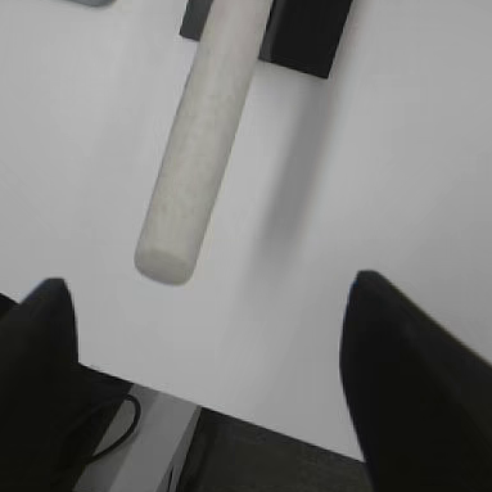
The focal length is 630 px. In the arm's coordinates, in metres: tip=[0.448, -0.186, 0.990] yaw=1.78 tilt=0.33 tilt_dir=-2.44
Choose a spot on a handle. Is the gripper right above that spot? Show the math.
Handle: pixel (198, 148)
Going straight down, the gripper lands at: (268, 191)
Gap right in the image ≈ -0.012 m
Gap up in the image ≈ 0.030 m
Image right, in the arm's axes = (cos(yaw), sin(yaw)) = (cos(1.78), sin(1.78)) = (-0.208, 0.978)
Image up, in the arm's axes = (-sin(yaw), cos(yaw)) = (-0.978, -0.208)
Move = gap right · image right + gap up · image up = -0.012 · (-0.208, 0.978) + 0.030 · (-0.978, -0.208) = (-0.027, -0.018) m
Target = tip + move = (0.448, -0.186) + (-0.027, -0.018) = (0.421, -0.204) m
Length of the move = √((-0.027)² + (-0.018)²) = 0.032 m
Lined up (within 0.02 m)? 0.032 ≥ 0.02, so no
